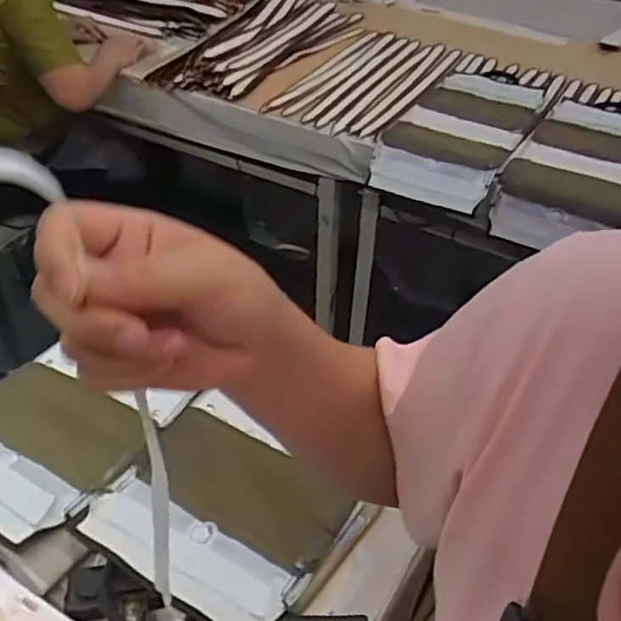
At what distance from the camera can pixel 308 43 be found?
66.48 inches

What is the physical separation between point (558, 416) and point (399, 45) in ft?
5.382

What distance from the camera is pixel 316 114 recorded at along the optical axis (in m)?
1.445

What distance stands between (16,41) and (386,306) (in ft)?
3.357

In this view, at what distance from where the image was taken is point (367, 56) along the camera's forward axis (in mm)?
1692

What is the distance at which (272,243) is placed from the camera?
5.584ft

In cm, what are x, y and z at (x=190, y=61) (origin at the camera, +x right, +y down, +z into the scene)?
(-28.1, -58.4, 155.2)

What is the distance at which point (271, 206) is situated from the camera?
5.413ft

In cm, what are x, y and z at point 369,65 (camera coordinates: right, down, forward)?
(14.6, -60.4, 163.4)

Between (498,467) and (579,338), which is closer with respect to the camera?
(579,338)

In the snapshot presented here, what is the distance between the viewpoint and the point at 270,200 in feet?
5.353

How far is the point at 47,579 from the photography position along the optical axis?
0.683 meters

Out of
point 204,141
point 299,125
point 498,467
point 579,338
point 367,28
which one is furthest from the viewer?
point 367,28

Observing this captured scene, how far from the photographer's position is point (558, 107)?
1500mm

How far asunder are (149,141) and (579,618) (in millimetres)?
1615

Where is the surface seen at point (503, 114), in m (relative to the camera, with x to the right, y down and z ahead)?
(0.433, -0.439, 1.486)

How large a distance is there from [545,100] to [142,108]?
95.7cm

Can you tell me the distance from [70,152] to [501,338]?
1.549 m

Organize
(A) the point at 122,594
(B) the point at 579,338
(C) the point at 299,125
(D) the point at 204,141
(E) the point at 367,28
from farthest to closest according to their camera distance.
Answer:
(E) the point at 367,28
(D) the point at 204,141
(C) the point at 299,125
(A) the point at 122,594
(B) the point at 579,338

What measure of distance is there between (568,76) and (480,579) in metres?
1.584

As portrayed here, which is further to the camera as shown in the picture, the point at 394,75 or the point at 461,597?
the point at 394,75

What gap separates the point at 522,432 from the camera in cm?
27.4

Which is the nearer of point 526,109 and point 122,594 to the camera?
point 122,594
